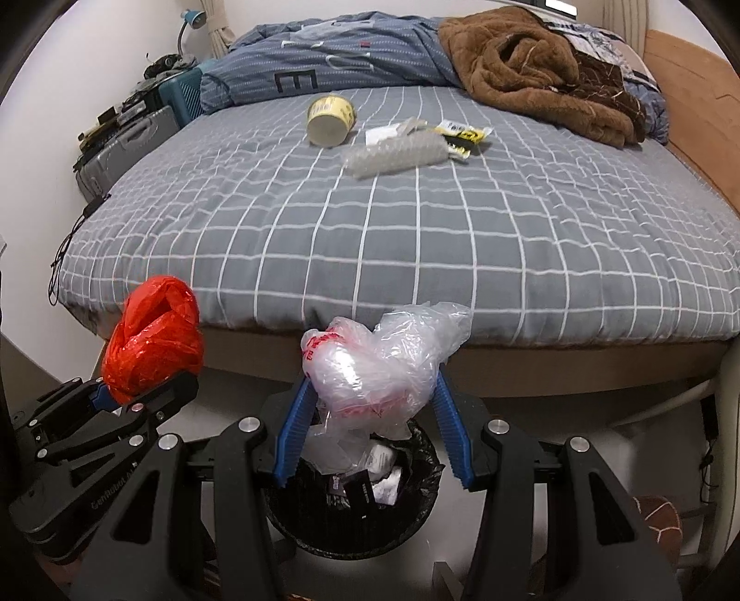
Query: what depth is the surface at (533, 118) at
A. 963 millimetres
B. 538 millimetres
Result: B.
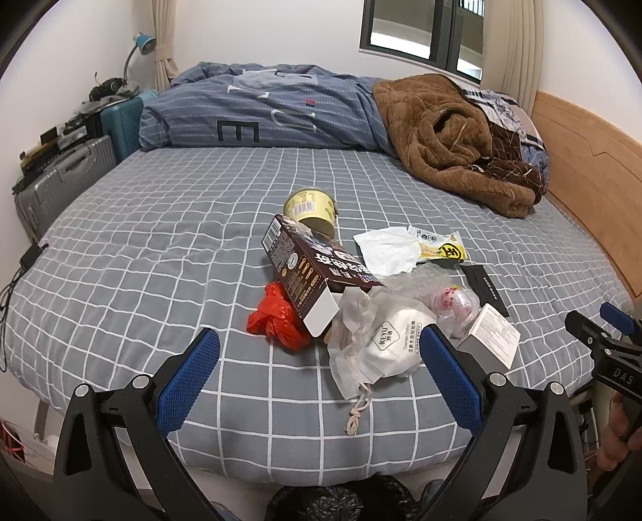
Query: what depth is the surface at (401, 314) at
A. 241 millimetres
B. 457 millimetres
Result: A.
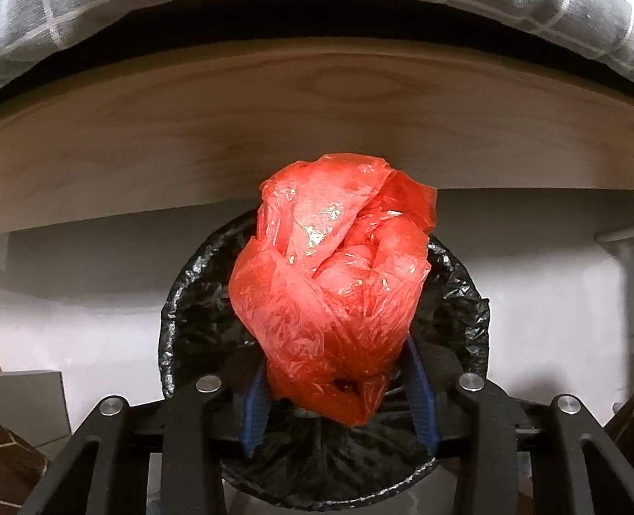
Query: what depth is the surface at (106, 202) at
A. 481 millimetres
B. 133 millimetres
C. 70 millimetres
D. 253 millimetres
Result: D.
